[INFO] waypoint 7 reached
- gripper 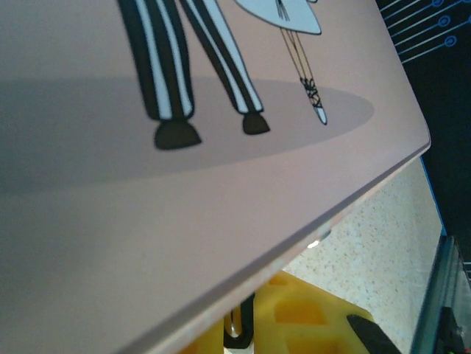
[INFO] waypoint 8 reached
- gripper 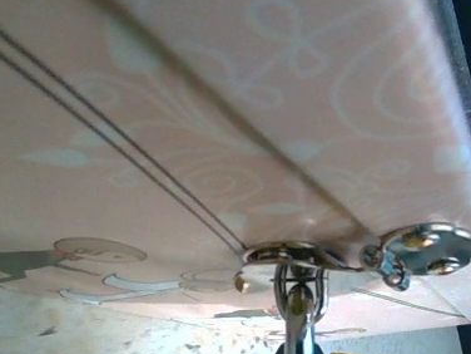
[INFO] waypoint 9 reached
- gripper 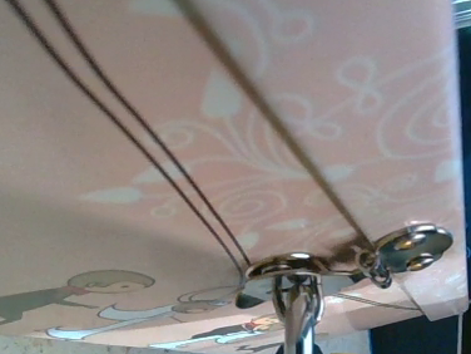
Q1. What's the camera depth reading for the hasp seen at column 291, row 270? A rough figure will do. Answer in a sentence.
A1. Relative to the camera, the hasp seen at column 291, row 270 sits at a depth of 7 centimetres.

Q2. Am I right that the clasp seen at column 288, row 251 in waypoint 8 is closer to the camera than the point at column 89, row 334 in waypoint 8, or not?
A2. yes

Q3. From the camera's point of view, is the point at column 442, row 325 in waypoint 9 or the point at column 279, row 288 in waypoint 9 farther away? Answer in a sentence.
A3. Comparing how far the point at column 279, row 288 in waypoint 9 and the point at column 442, row 325 in waypoint 9 are from the camera, the farther is the point at column 442, row 325 in waypoint 9.

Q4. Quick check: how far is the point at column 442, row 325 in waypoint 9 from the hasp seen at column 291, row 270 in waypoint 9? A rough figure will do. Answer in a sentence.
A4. Measured in 3D, the distance from the point at column 442, row 325 in waypoint 9 to the hasp seen at column 291, row 270 in waypoint 9 is 62 centimetres.

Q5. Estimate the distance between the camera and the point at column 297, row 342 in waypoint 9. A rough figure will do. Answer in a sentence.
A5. The camera sees the point at column 297, row 342 in waypoint 9 at a depth of 7 centimetres.

